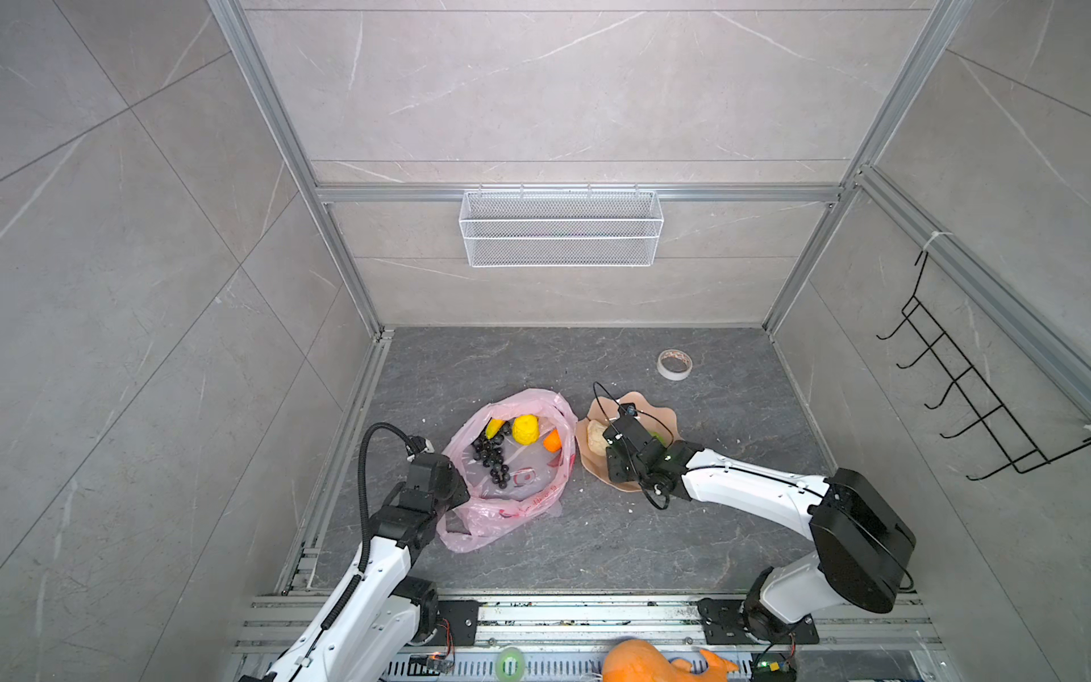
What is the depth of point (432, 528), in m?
0.620
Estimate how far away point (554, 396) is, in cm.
91.2
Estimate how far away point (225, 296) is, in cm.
70.6
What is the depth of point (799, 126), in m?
0.840
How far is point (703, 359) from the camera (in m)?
1.155
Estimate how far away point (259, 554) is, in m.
0.784
